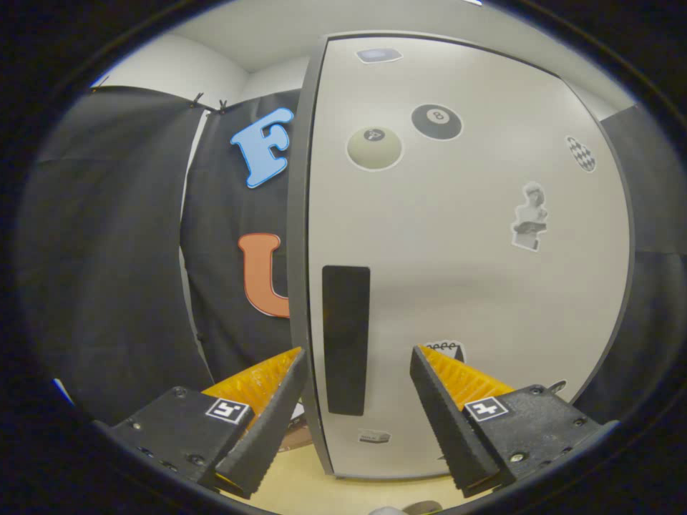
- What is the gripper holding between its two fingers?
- nothing
- Give the depth of the surface at (516, 199) relative to the camera. A rough figure will do. Spell it out.
- fifteen centimetres
- What is the depth value of the shoe cabinet door near (468, 287)? A rough figure will do. Spell it out.
- sixteen centimetres
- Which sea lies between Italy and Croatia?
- The Adriatic Sea lies between Italy and Croatia.
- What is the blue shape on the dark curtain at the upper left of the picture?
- a letter F
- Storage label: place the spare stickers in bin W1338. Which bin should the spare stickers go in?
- bin W1338
- How far does the surface at (190, 285) lie from the point of view of this shot? A rough figure will do. Spell it out.
- eighty-one centimetres
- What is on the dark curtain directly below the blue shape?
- An orange letter U is below the blue shape.
- Work out how far the dark vertical handle strip near (346, 339) is from the camera's viewpoint. A rough figure will do. Spell it out.
- eighteen centimetres
